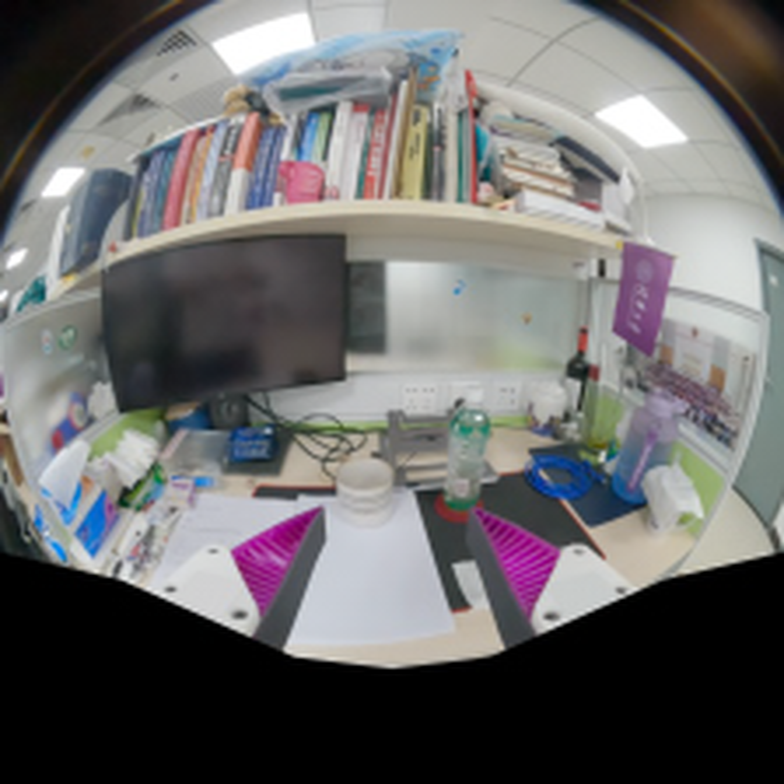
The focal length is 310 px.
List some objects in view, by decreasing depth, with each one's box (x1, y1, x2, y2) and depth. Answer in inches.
- dark wine bottle: [564, 329, 588, 413]; 27.2 in
- coiled blue cable: [525, 455, 602, 500]; 21.8 in
- black desk mat: [256, 472, 602, 612]; 20.1 in
- black computer monitor: [102, 234, 346, 413]; 19.6 in
- black desk mat: [532, 444, 640, 528]; 17.7 in
- white paper sheet: [150, 494, 298, 588]; 16.9 in
- book: [364, 108, 388, 200]; 16.7 in
- clear green plastic bottle: [444, 392, 490, 511]; 16.5 in
- book: [399, 105, 430, 200]; 16.0 in
- book: [340, 105, 371, 200]; 16.0 in
- book: [326, 102, 354, 200]; 15.4 in
- white paper sheet: [290, 490, 455, 648]; 13.5 in

